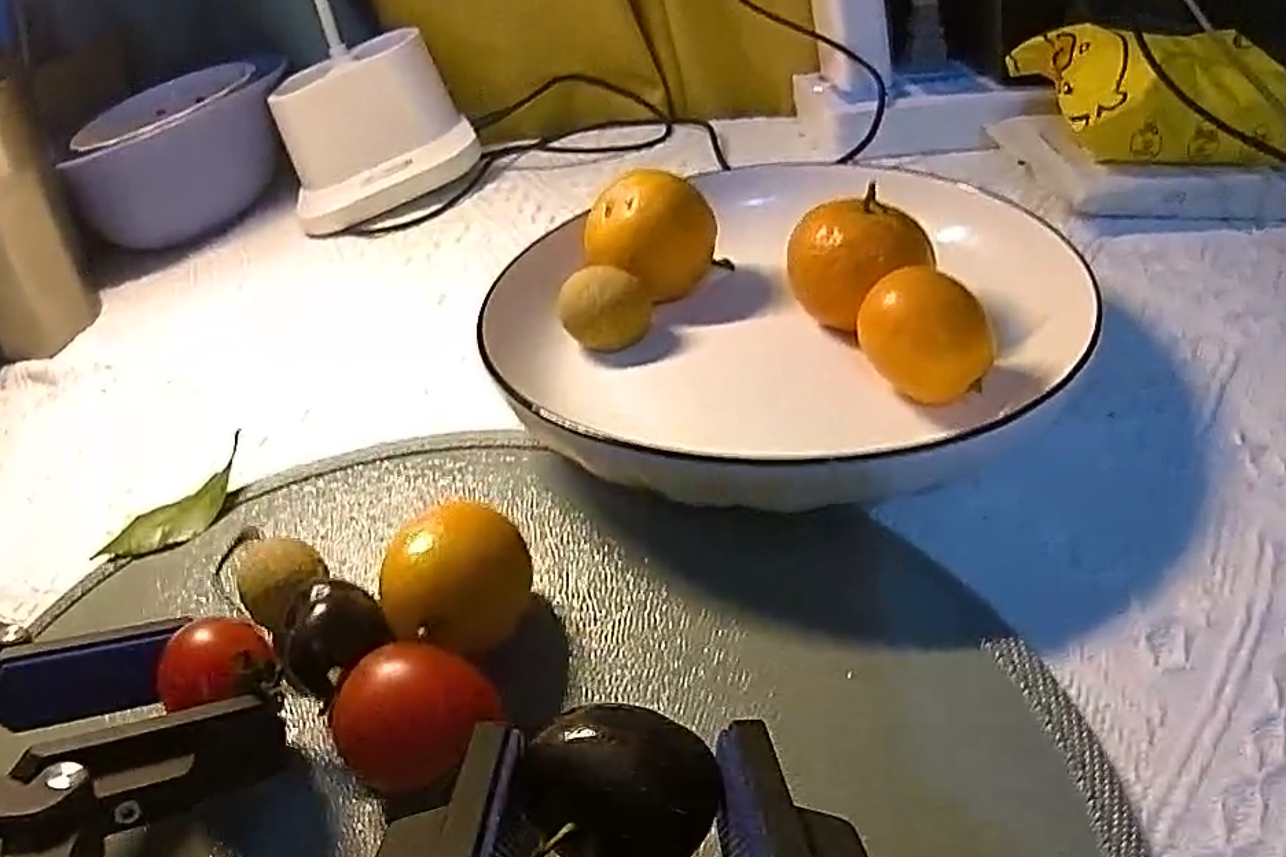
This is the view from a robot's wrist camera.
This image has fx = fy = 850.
Operator: Cropping away the lower part of the picture bit by bit, which of the green leaf or the dark cherry near column 624, row 775 is the last to remain?
Robot: the green leaf
Operator: Which sits closer to the frame's right border: the dark cherry near column 624, row 775 or the green leaf?
Robot: the dark cherry
Operator: Seen from behind a backlit sign showing this photo, does the green leaf appear to the left or right of the dark cherry near column 624, row 775?
Robot: right
Operator: Suppose the wrist-camera picture is spun 180 degrees. Of the dark cherry near column 624, row 775 or the green leaf, which ends up closer to the image's bottom?
Robot: the green leaf
Operator: If the only one of the green leaf and the dark cherry near column 624, row 775 left unmoved is the one nearest the lens, is the green leaf left unmoved?
Robot: no
